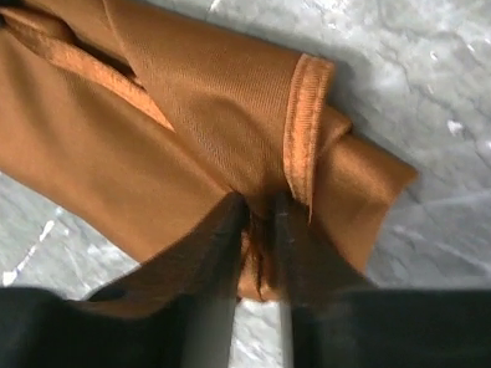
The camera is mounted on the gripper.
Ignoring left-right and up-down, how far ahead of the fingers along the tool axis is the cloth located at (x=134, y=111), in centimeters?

About 2.9 centimeters, forward only.

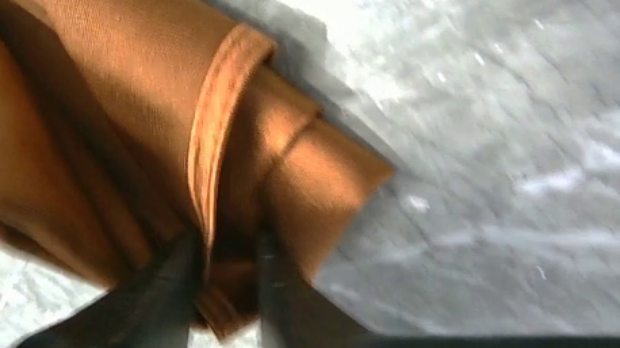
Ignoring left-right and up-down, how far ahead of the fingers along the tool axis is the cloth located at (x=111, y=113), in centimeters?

About 1.6 centimeters, forward only.

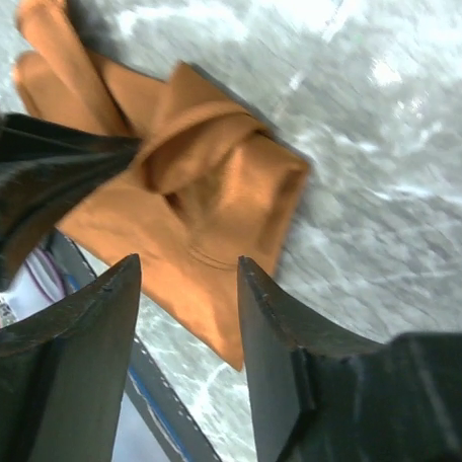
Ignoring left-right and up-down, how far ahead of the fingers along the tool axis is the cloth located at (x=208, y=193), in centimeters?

About 5.9 centimeters, forward only.

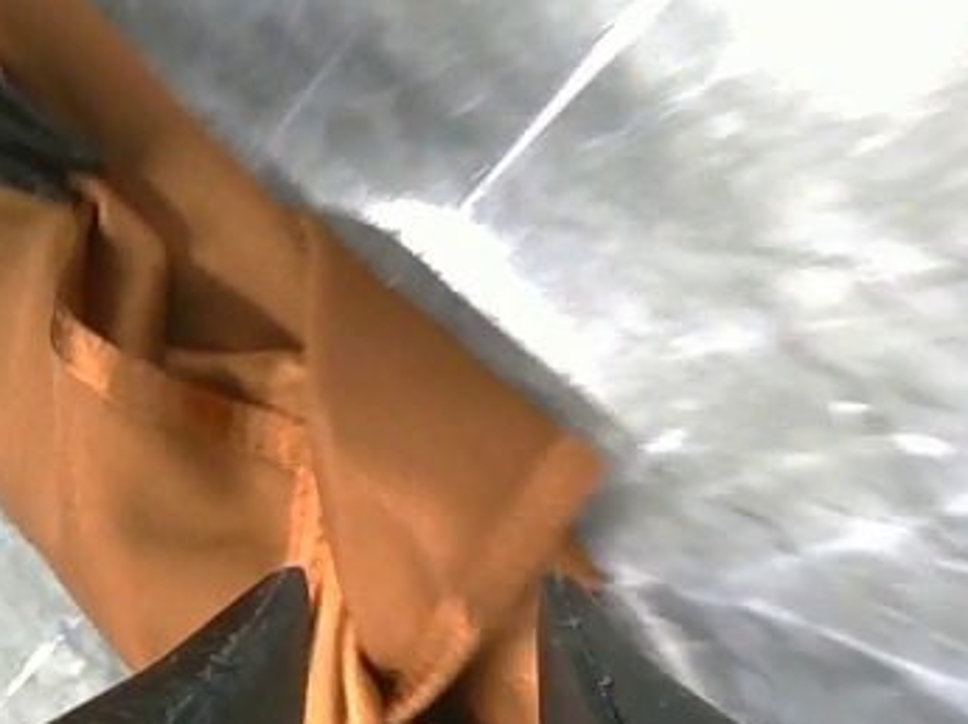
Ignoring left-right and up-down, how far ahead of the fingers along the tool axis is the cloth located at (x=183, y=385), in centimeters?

About 5.6 centimeters, forward only.

